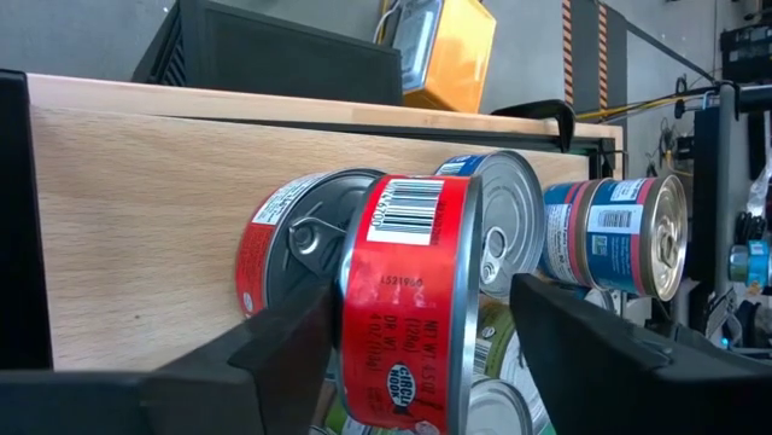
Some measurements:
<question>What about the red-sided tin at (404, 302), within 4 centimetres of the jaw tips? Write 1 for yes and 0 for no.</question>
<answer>1</answer>
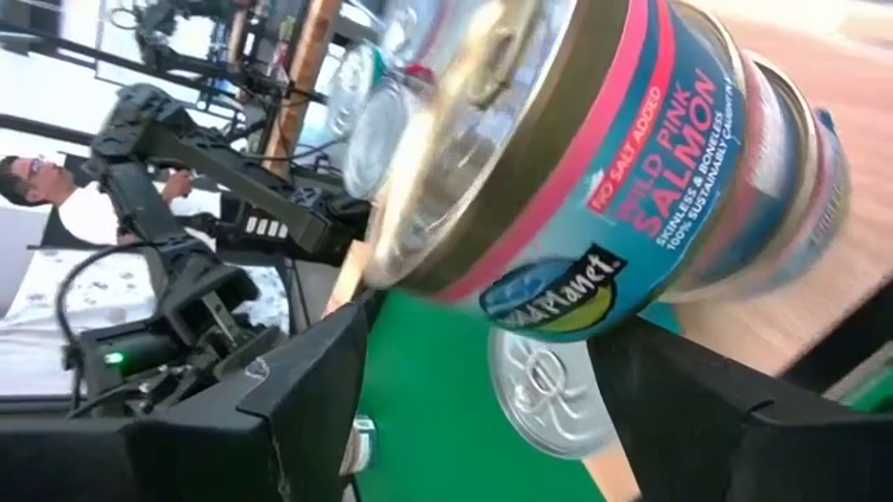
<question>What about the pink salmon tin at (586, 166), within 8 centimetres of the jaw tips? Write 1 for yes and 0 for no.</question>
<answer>1</answer>
